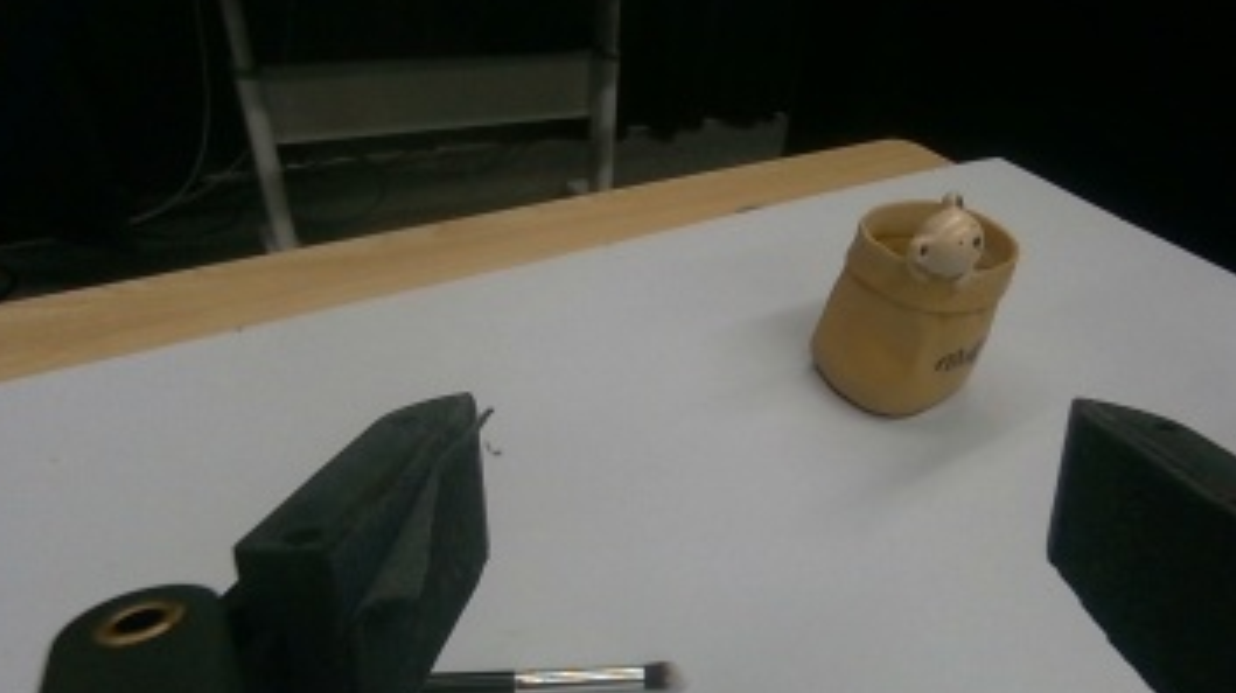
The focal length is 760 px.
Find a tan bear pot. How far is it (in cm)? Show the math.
Pixel: (908, 323)
Edge pixels: (841, 277), (986, 338)
Size in the image = √((986 − 841)² + (338 − 277)²) = 157 px
Actual size ≈ 7.3 cm
Distance = focal length × actual size / size in the image = 760 × 7.3 / 157 = 35.3 cm
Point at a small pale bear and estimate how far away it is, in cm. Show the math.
Pixel: (943, 253)
Edge pixels: (924, 278), (972, 217)
Size in the image = √((972 − 924)² + (278 − 217)²) = 78 px
Actual size ≈ 3.0 cm
Distance = focal length × actual size / size in the image = 760 × 3.0 / 78 = 29.2 cm
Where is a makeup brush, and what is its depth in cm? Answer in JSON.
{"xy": [603, 677], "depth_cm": 24.3}
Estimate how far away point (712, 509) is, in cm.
30.7
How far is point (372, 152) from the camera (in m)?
2.058
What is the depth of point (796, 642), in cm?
26.4
